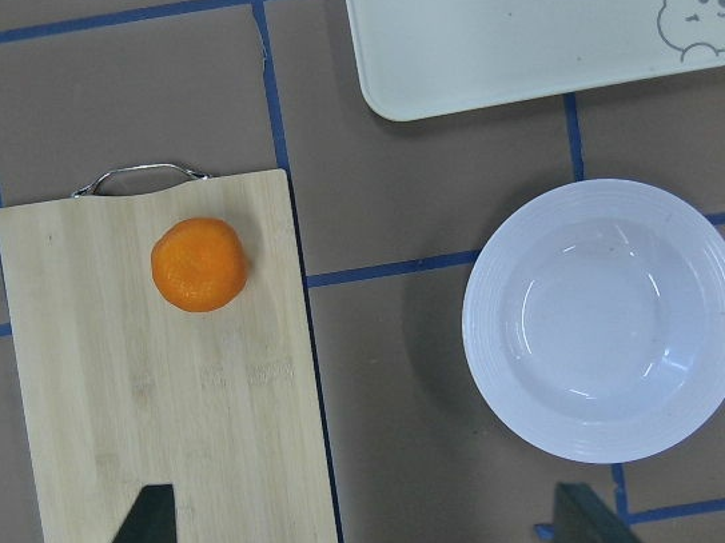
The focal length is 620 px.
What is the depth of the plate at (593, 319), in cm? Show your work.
Actual span: about 22.4 cm
Edges: (593, 180), (593, 462)
Apparent span = 462 - 180 = 282 px
Depth = focal length * actual span / apparent span = 620 * 22.4 / 282 = 49.2 cm
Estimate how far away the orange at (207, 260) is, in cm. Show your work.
Actual span: about 7.0 cm
Edges: (156, 286), (241, 244)
Apparent span = sqrt((241 - 156)^2 + (286 - 244)^2) = 95 px
Depth = focal length * actual span / apparent span = 620 * 7.0 / 95 = 45.7 cm
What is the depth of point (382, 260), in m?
0.518
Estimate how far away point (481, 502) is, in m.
0.525
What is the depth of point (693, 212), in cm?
48.1
